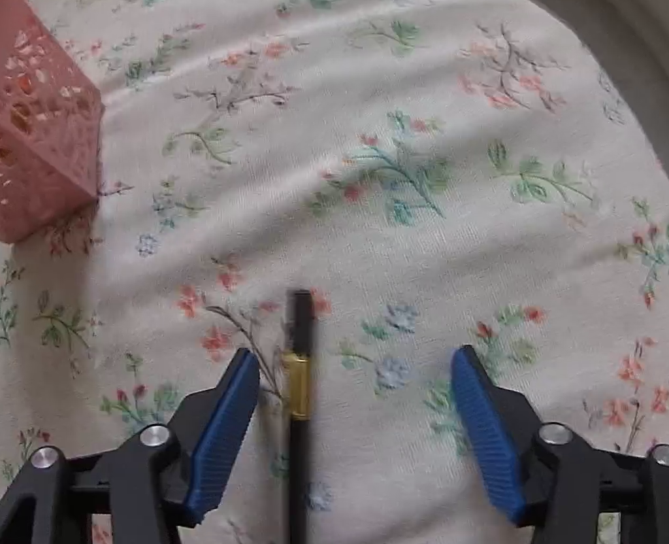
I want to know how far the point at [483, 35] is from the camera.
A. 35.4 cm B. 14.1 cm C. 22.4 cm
B. 14.1 cm
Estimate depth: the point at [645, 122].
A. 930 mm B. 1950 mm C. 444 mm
C. 444 mm
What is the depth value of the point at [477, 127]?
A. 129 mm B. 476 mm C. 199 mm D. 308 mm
A. 129 mm
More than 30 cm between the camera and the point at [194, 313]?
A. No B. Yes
A. No
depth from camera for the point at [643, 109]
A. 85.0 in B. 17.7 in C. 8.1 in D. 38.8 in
B. 17.7 in
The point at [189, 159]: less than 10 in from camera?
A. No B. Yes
B. Yes
